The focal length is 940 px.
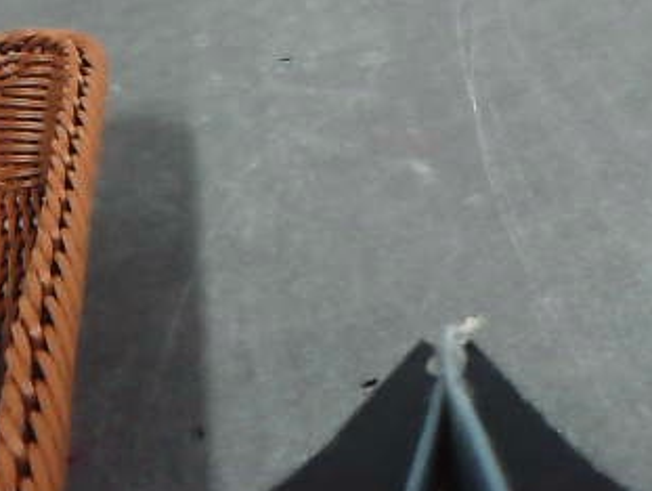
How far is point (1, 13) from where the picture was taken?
1.942 feet

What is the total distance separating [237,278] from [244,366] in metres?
0.046

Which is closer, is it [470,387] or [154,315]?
[470,387]

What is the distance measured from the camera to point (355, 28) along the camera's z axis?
511mm

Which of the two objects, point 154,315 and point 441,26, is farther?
point 441,26

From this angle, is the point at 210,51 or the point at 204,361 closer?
the point at 204,361

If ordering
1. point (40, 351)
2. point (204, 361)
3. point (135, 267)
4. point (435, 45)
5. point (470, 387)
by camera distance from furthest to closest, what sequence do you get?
point (435, 45)
point (135, 267)
point (204, 361)
point (40, 351)
point (470, 387)

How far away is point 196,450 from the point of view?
290mm

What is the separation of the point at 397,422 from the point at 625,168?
0.954 ft

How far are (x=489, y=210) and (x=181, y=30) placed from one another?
254mm

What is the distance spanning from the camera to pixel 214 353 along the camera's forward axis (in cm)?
32.2

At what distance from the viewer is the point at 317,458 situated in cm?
9.7

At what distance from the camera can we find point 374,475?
93mm

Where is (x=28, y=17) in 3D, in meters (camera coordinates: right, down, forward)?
(-0.174, -0.135, 0.580)

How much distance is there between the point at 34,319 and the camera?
249 mm

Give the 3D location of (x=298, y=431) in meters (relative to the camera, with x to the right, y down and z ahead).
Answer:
(-0.008, 0.055, 0.289)

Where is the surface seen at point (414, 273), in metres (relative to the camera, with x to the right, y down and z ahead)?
(0.031, 0.010, 0.338)

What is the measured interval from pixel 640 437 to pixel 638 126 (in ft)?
0.558

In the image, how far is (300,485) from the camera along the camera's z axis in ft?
0.303

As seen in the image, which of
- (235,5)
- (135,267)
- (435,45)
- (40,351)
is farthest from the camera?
(235,5)

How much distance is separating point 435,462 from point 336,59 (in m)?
0.393

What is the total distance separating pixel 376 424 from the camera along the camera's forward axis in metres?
0.104

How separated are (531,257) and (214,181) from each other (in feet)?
0.471
